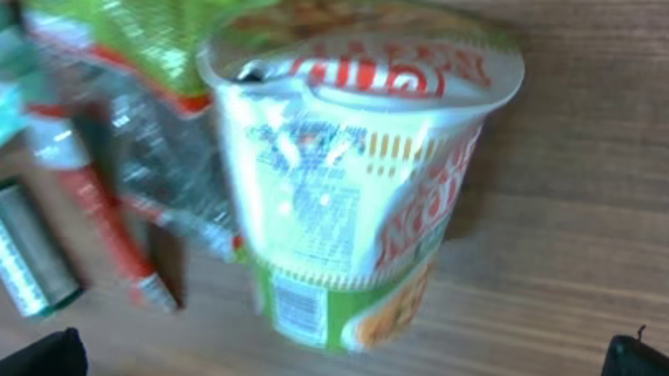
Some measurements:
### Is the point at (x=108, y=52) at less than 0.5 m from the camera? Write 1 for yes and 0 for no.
1

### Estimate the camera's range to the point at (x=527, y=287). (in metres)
Its depth is about 0.223 m.

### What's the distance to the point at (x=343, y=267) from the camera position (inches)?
That's 6.4 in.

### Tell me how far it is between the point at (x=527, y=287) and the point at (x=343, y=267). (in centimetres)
My estimate is 9.9 cm.

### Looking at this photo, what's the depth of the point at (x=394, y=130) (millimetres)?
I'd say 134 mm.

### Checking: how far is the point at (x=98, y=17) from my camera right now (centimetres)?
The depth is 22.1 cm.

